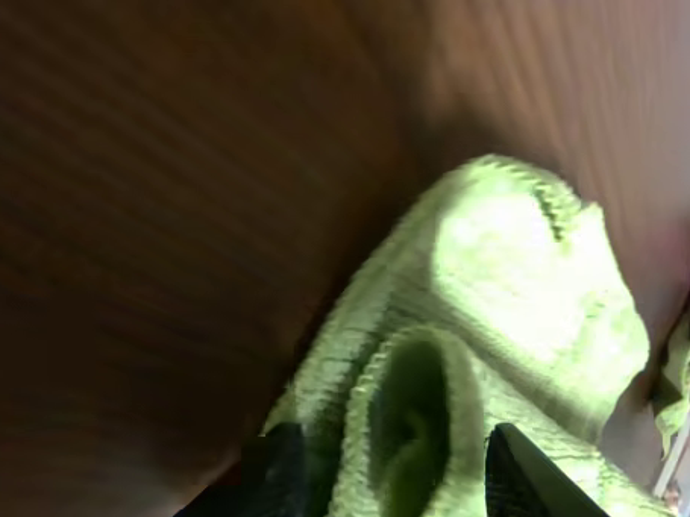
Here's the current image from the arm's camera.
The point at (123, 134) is 0mm above the table.
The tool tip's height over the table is 23mm.
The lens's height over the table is 71mm.
